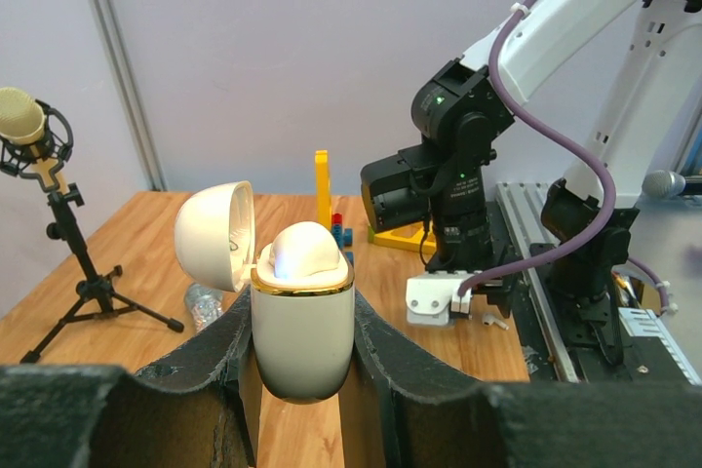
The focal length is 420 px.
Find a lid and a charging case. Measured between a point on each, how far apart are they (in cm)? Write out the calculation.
Lid: at (215, 216), depth ≈ 8.3 cm
Charging case: at (304, 307), depth ≈ 8.1 cm
Offset in the image plane ≈ 2.5 cm
Depth offset = 8.3 - 8.1 = 0.2 cm
Straight-line distance = sqrt(offset in the image plane^2 + depth offset^2) = sqrt(2.5^2 + 0.2^2) = 2.5 cm
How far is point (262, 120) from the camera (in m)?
0.838
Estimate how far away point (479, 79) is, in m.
0.356
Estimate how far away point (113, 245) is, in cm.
74.9
